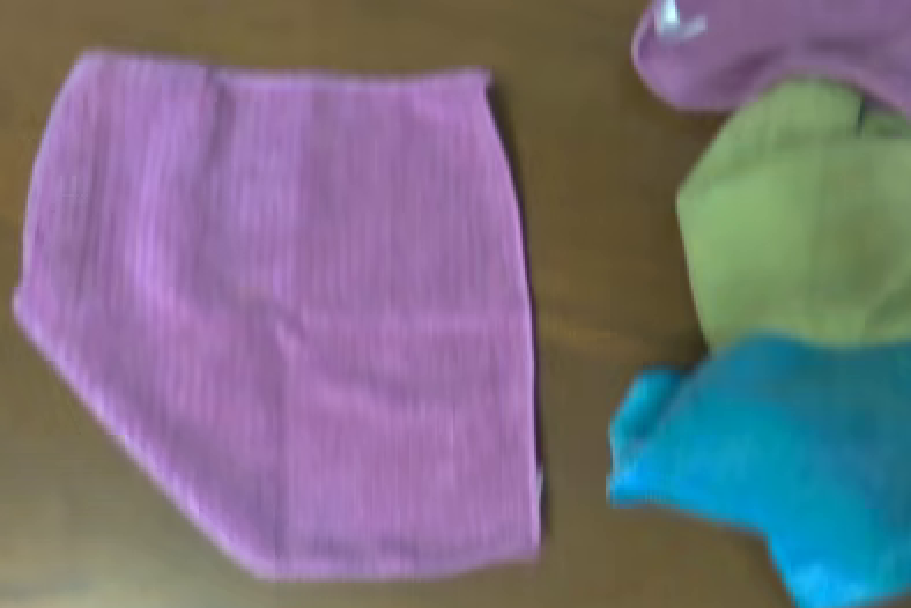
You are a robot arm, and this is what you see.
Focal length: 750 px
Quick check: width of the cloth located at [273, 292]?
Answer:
It's about 29.1 cm across.
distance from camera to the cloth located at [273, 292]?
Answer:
Approximately 43.3 cm.
